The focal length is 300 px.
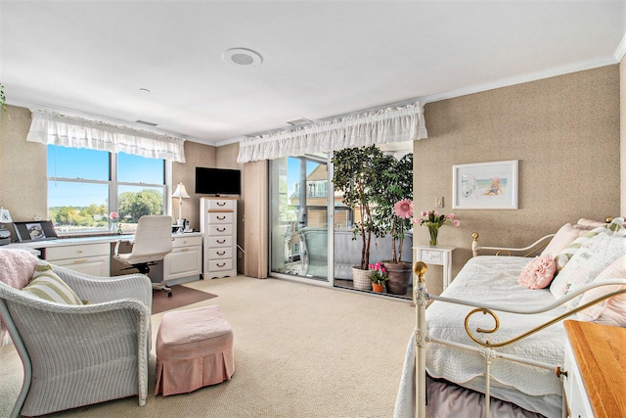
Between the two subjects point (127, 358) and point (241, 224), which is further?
point (241, 224)

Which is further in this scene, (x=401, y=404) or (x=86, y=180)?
(x=86, y=180)

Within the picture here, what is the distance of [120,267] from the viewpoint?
13.7 feet

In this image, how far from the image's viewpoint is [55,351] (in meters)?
1.55

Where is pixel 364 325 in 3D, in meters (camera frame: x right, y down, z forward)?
(0.49, 1.12, 2.88)

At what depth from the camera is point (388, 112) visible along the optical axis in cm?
355

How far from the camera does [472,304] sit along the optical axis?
1.16 meters

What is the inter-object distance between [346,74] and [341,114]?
1.18 metres

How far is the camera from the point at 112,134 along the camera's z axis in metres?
4.14

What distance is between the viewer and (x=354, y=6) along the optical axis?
1834 mm

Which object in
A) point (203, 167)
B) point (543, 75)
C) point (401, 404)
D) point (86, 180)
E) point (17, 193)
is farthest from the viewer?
point (203, 167)

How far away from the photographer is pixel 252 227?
16.5ft

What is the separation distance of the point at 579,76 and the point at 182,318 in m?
3.84

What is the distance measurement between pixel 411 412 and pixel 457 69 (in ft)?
8.84

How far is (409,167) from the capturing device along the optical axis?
162 inches

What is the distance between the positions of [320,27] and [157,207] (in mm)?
4017

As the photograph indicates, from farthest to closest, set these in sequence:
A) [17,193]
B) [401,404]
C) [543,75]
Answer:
[17,193] > [543,75] > [401,404]

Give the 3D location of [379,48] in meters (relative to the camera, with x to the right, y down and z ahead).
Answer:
(0.51, -1.24, 2.32)

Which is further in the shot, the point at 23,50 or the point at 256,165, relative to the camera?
the point at 256,165

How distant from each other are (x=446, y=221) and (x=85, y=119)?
4632 millimetres

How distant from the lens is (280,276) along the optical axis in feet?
16.1

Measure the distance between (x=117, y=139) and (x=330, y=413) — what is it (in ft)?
14.2

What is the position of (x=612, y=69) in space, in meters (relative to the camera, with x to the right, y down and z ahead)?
(2.52, -1.18, 2.52)
